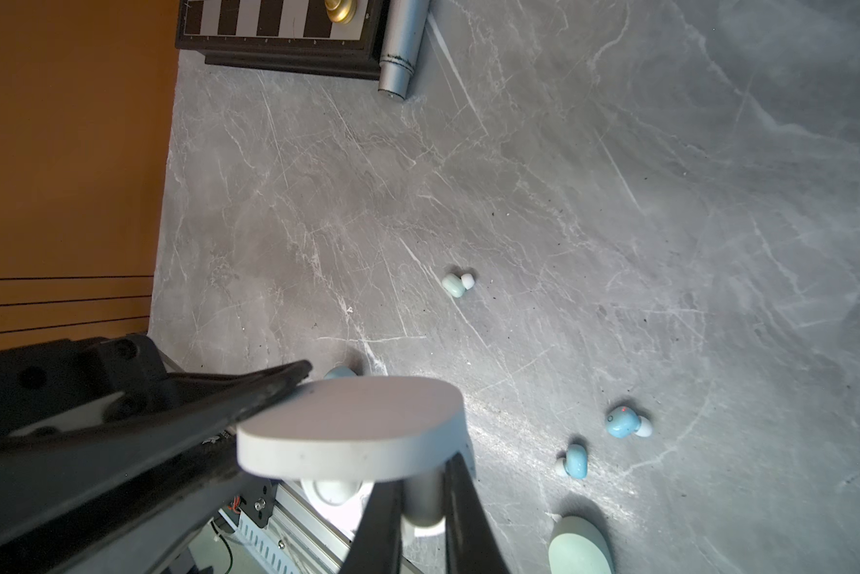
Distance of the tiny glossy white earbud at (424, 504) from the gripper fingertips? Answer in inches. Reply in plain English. The tiny glossy white earbud at (424, 504) is located 0.6 in from the end effector's fingertips.
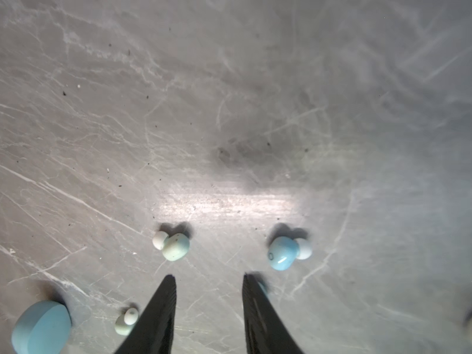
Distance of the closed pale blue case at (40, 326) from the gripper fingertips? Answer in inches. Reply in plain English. The closed pale blue case at (40, 326) is located 7.9 in from the end effector's fingertips.
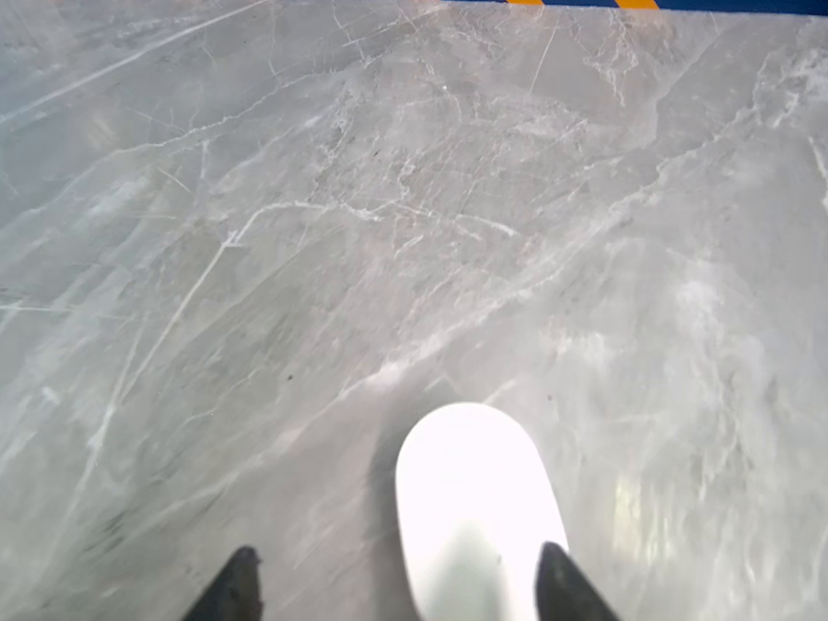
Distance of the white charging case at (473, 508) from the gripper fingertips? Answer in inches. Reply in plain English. The white charging case at (473, 508) is located 1.5 in from the end effector's fingertips.
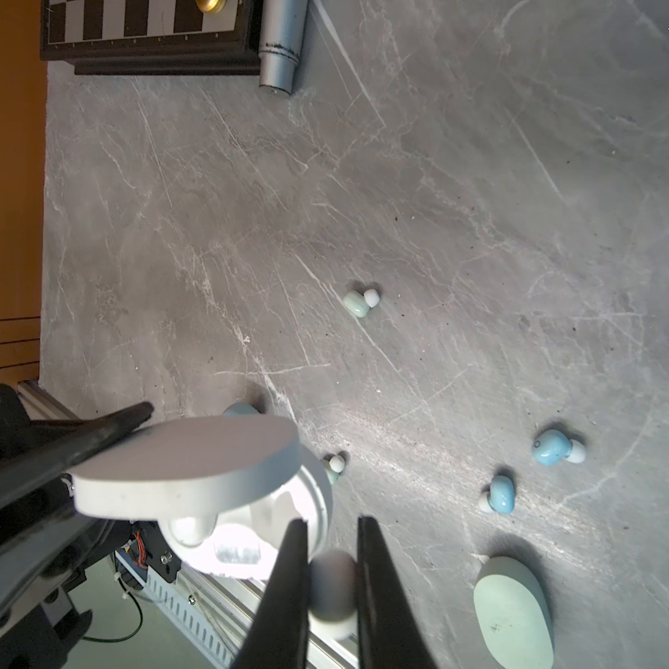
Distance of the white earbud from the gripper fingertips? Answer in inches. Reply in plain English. The white earbud is located 0.5 in from the end effector's fingertips.
